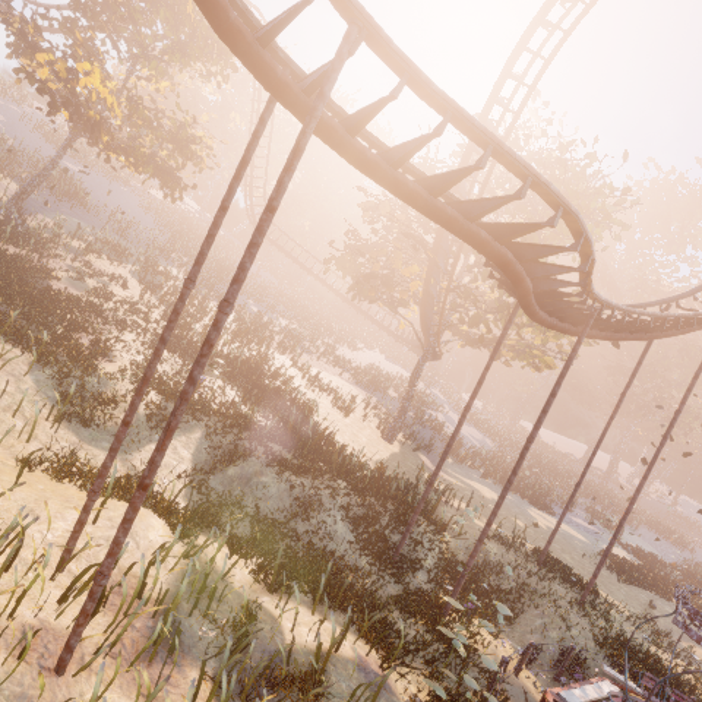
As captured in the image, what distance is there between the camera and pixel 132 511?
6.00 m

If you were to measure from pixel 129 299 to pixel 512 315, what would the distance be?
19.4m

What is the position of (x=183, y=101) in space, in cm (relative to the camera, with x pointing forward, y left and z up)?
(5239, 1965, 2909)

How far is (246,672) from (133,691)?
6.02 feet

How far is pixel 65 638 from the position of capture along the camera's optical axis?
6653 mm

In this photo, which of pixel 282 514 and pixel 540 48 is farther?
pixel 540 48

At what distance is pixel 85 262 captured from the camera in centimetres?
2492

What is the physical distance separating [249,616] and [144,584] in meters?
2.38

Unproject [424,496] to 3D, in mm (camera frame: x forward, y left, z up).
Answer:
(14977, -2226, -4526)

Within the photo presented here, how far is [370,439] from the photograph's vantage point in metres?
27.2

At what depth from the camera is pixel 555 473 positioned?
52.8 m

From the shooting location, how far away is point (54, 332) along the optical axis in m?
15.9

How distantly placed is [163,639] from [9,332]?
10.4 m

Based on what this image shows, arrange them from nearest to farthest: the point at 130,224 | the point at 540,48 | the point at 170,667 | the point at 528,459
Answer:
the point at 170,667
the point at 540,48
the point at 130,224
the point at 528,459

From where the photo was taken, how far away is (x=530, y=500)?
113ft

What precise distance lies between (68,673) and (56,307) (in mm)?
15166

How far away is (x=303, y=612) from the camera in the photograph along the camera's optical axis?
10.8 m

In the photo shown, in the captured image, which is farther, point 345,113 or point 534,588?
point 534,588

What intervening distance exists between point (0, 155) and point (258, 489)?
30.4m

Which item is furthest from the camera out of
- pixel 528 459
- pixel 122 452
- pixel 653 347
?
pixel 653 347

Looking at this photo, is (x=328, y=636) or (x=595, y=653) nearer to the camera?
(x=328, y=636)

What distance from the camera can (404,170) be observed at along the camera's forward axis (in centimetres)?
910

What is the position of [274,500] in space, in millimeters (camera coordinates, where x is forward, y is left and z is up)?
(14843, 2509, -4763)
